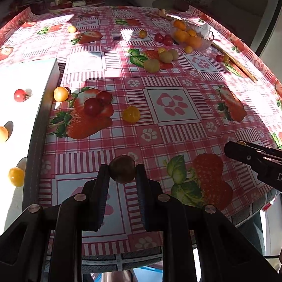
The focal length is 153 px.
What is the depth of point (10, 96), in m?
0.20
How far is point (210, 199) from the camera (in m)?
0.14
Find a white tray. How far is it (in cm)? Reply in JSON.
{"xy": [39, 131], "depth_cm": 15.0}
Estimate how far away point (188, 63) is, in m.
0.28
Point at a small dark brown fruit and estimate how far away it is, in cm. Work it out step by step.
Location: (122, 168)
Endpoints: (109, 170), (135, 168)
Size in pixels = sqrt((135 - 109)^2 + (170 - 168)^2) = 26 px
Actual size: about 1.9 cm
Depth = focal length * actual size / size in pixels = 153 * 1.9 / 26 = 11.2 cm
